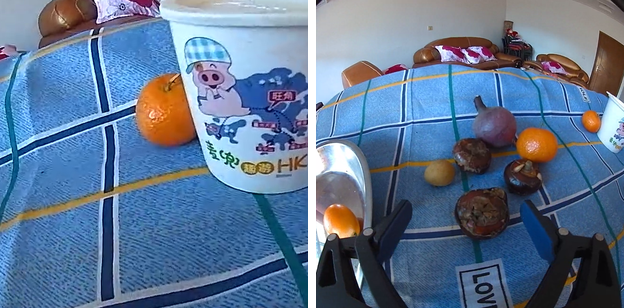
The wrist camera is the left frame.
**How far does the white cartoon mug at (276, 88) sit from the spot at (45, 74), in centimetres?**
around 20.1 cm

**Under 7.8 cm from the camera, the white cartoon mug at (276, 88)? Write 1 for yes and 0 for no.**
0

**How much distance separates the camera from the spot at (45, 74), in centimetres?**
around 27.6 cm

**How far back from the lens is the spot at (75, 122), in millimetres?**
around 264 mm

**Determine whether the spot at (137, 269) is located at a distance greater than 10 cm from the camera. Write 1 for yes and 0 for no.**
1

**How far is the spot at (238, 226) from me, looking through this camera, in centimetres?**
around 16.0 cm

